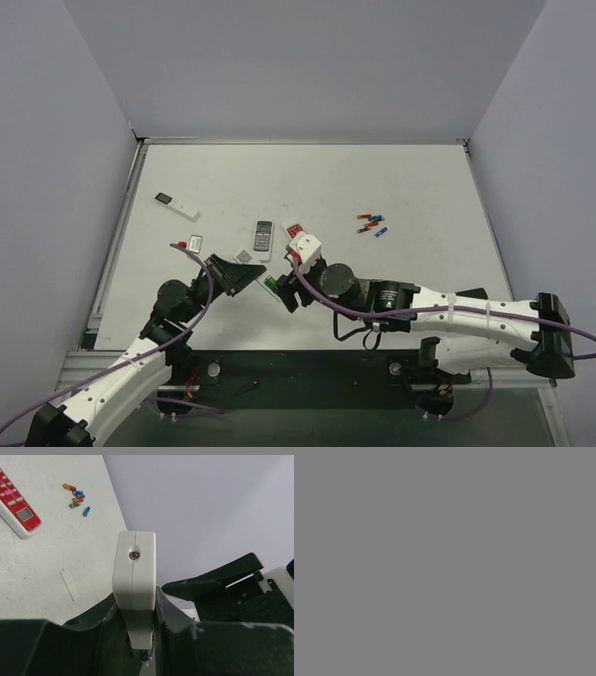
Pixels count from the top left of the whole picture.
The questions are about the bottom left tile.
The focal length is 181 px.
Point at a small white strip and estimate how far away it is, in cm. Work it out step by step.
Pixel: (70, 585)
Edges: (64, 570), (77, 598)
Span in the image = √((77 − 64)² + (598 − 570)²) = 31 px
Actual span ≈ 6.0 cm
Depth = focal length × actual span ÷ span in the image = 181 × 6.0 ÷ 31 = 35.0 cm
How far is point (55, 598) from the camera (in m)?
0.310
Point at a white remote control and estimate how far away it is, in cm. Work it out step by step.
Pixel: (134, 570)
Edges: (112, 590), (155, 590)
Span in the image = 155 − 112 = 43 px
Actual span ≈ 1.9 cm
Depth = focal length × actual span ÷ span in the image = 181 × 1.9 ÷ 43 = 8.0 cm
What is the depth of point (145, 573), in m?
0.080
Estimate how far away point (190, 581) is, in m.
0.209
